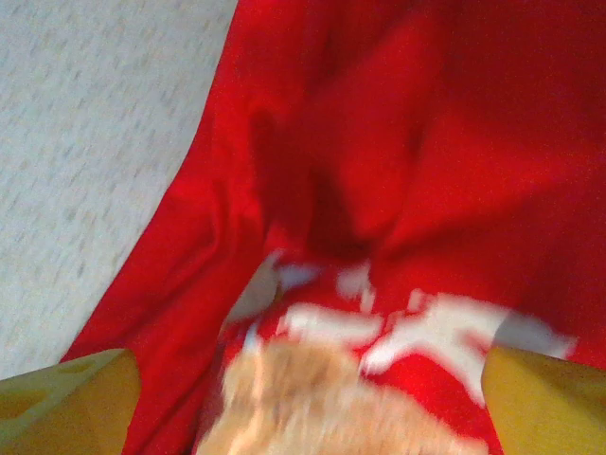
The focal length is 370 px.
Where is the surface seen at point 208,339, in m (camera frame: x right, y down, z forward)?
(-0.050, 0.057, 0.195)

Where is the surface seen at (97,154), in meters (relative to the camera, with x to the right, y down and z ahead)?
(-0.122, -0.045, 0.216)

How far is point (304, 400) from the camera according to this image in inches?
5.09

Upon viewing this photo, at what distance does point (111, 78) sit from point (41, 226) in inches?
3.78

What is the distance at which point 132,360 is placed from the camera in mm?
92

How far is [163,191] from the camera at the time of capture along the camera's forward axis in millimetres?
214

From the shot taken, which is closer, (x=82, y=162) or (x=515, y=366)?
(x=515, y=366)

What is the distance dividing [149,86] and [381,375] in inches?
8.03

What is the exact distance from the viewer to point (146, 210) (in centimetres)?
21.3

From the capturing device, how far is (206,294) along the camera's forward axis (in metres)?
0.20

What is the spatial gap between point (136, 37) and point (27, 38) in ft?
0.21

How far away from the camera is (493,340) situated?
0.365 ft

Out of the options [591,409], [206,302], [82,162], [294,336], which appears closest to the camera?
[591,409]

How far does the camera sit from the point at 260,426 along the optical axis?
13.1cm

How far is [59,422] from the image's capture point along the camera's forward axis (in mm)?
66

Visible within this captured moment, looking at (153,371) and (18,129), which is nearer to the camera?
(153,371)

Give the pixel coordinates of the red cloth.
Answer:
(378,152)

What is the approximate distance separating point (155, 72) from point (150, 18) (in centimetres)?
3.6
